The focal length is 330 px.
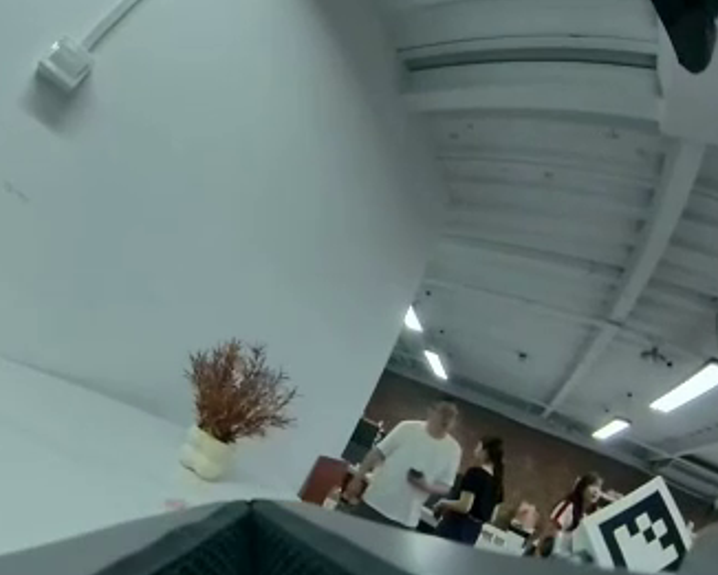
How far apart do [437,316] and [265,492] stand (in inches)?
147.14

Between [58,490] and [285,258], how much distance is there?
36.55 inches

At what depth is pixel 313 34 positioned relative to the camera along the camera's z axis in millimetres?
1024

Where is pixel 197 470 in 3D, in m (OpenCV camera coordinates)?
(-0.273, 0.327, 0.482)

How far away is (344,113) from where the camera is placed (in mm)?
1230

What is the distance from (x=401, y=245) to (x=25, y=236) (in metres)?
1.654

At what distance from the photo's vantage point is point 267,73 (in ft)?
2.918

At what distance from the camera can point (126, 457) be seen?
0.388 m

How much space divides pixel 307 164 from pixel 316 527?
113.7 cm

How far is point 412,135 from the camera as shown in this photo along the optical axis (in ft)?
5.735

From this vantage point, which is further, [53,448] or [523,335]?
[523,335]

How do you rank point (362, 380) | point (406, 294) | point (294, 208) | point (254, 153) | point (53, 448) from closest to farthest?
point (53, 448) < point (254, 153) < point (294, 208) < point (362, 380) < point (406, 294)

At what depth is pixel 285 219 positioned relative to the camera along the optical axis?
1.052 metres

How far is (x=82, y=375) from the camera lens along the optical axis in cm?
54.9

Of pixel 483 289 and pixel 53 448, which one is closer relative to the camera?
pixel 53 448

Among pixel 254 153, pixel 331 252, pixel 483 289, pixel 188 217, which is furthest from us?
pixel 483 289

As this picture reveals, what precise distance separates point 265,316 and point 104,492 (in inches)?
31.33

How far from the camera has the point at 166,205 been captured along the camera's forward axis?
0.692 meters

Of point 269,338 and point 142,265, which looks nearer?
point 142,265

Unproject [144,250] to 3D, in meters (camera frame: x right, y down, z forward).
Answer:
(-0.480, -0.102, 0.657)

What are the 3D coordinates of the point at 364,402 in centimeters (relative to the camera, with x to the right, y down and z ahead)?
(5.2, 65.3, 188.2)

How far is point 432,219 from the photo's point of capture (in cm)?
217.3

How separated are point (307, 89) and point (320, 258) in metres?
0.586
